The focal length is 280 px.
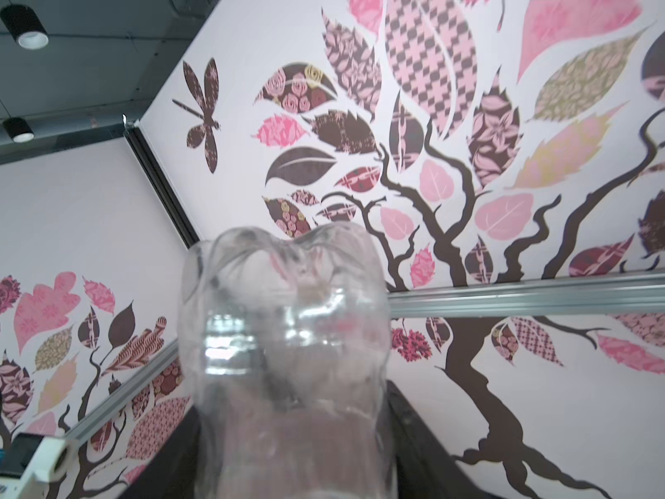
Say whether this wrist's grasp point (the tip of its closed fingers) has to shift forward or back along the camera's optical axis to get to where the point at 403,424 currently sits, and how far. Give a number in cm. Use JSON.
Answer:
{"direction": "back", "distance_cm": 1.9}

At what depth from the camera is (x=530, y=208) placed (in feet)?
1.196

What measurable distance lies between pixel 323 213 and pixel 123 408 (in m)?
0.594

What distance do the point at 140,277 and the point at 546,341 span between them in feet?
2.610

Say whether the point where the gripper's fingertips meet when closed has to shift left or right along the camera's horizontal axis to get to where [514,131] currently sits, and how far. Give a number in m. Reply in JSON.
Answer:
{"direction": "right", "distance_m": 0.212}

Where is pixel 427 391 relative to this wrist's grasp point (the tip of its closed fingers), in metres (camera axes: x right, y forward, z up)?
(0.197, 0.506, -0.220)

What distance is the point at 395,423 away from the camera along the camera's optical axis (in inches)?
3.16

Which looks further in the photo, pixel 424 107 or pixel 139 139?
pixel 139 139

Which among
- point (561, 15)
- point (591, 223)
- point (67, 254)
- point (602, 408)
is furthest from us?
point (67, 254)

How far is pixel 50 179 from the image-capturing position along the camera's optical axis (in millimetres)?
518

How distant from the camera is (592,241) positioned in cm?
35.5

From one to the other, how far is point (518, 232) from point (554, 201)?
49 millimetres

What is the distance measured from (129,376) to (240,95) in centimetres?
61.6

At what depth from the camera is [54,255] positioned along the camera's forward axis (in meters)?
0.512

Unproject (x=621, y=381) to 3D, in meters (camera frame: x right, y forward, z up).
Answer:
(0.375, 0.423, -0.161)

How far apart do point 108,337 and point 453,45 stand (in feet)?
2.569

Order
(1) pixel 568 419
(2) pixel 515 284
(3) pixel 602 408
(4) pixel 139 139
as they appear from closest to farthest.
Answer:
(2) pixel 515 284
(3) pixel 602 408
(1) pixel 568 419
(4) pixel 139 139

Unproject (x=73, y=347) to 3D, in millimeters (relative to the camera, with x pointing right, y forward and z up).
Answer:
(-533, 522, -190)

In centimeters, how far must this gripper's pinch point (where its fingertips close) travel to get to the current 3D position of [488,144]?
35.8

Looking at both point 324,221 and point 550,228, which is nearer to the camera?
point 550,228

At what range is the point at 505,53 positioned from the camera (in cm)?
30.3

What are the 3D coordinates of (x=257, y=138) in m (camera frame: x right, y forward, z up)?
(-0.142, 0.495, 0.192)

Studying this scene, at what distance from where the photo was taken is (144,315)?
632 mm

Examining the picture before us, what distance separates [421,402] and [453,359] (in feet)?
0.484

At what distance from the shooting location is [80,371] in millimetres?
527

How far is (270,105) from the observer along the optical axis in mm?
450
